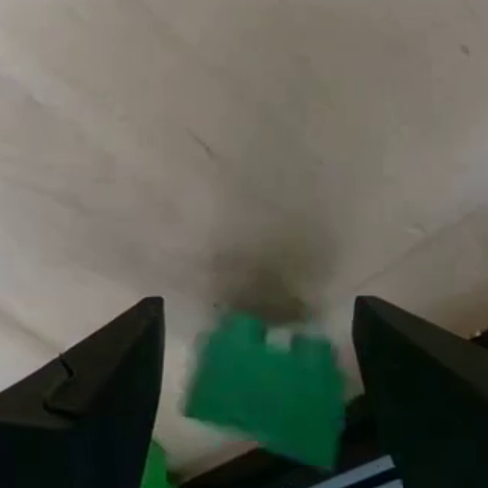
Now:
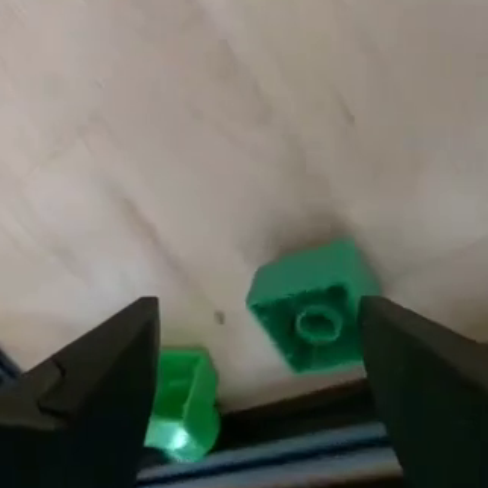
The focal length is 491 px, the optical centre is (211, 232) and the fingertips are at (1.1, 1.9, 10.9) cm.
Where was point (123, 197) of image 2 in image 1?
out of view
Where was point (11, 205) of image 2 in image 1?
out of view
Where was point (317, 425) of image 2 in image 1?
[287, 485]
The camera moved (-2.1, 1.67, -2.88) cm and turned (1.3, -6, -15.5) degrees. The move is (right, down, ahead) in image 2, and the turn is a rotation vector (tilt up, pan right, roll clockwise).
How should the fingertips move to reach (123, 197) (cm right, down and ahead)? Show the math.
Same point in image 1: out of view, so can't triangulate
Depth by eye ≈ 16.3 cm
Right of the camera = (x - centre x) · depth / focal length = (123 - 211) · 16.3 / 491 = -2.9 cm
Down from the camera = (y - centre y) · depth / focal length = (197 - 232) · 16.3 / 491 = -1.2 cm
From the fingertips = (right, down, depth) - fingertips = (-2.9, -1.2, 16.3) - (1.1, 1.9, 10.9) = (-4.0, -3.1, 5.4) cm
Would closing now pinch that exact spot? no
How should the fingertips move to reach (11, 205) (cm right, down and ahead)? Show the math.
Same point in image 1: out of view, so can't triangulate
Depth by eye ≈ 18.1 cm
Right of the camera = (x - centre x) · depth / focal length = (11 - 211) · 18.1 / 491 = -7.4 cm
Down from the camera = (y - centre y) · depth / focal length = (205 - 232) · 18.1 / 491 = -1.0 cm
From the fingertips = (right, down, depth) - fingertips = (-7.4, -1.0, 18.1) - (1.1, 1.9, 10.9) = (-8.5, -2.9, 7.2) cm
Would closing now pinch that exact spot? no
